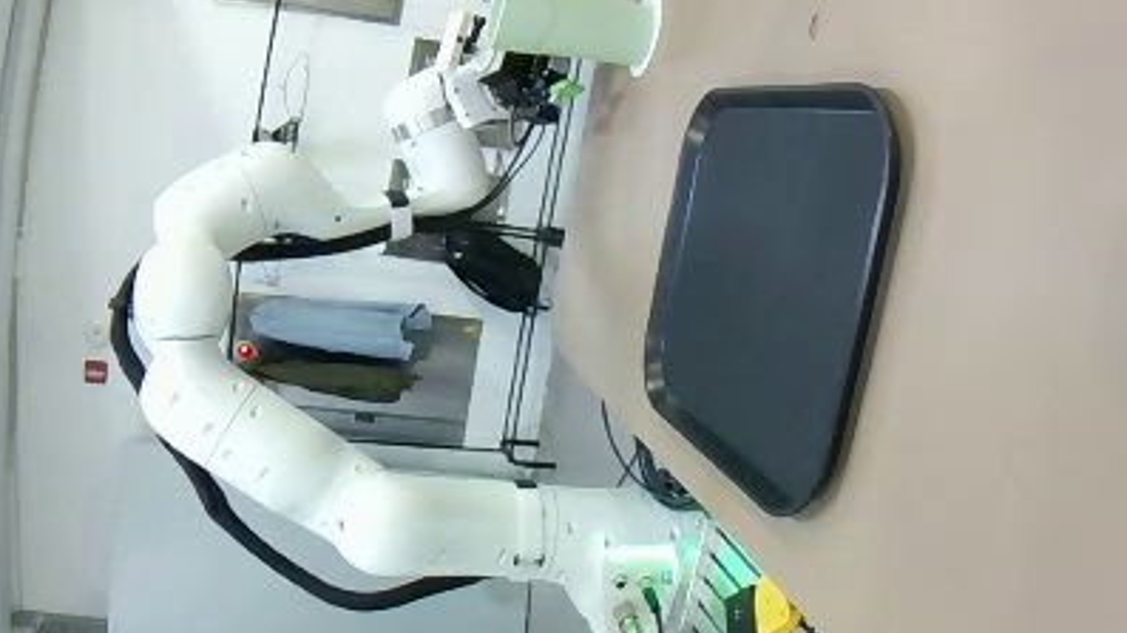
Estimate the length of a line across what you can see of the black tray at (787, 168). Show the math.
Physical size ≈ 26.5 cm
Edge pixels: (729, 476), (807, 86)
Size in the image = √((807 − 729)² + (476 − 86)²) = 398 px
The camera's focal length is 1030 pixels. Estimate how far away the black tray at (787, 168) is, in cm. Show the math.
Depth = focal length × physical size ÷ size in the image = 1030 × 26.5 ÷ 398 = 68.6 cm
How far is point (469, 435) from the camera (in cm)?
466.1
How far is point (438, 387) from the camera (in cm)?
454.7
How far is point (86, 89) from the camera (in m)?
3.70
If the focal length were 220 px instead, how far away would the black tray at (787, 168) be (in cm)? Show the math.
Depth = focal length × physical size ÷ size in the image = 220 × 26.5 ÷ 398 = 14.6 cm
